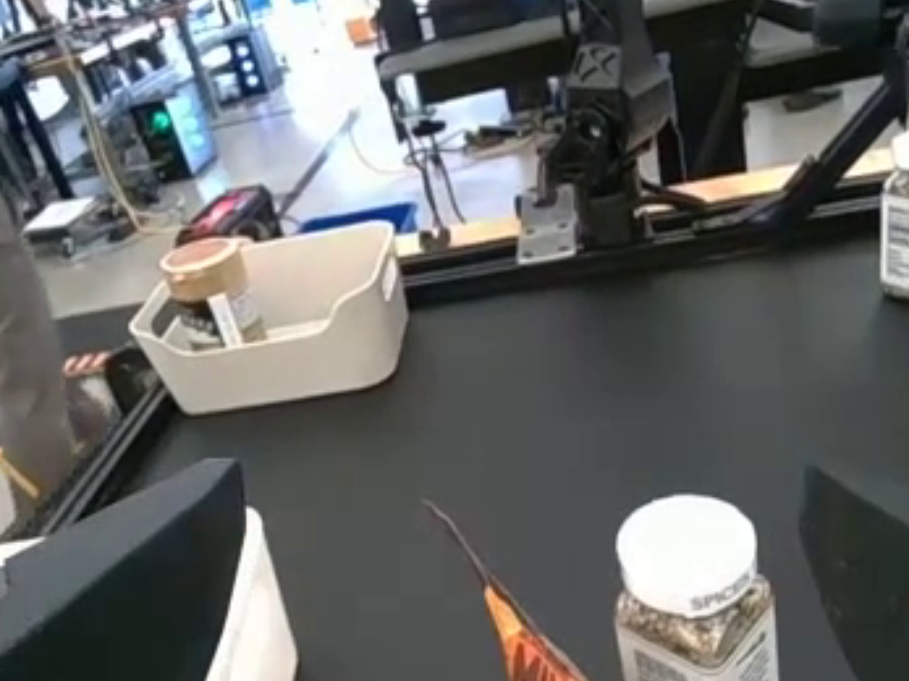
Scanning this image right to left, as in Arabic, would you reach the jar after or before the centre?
before
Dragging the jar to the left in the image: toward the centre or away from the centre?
toward the centre
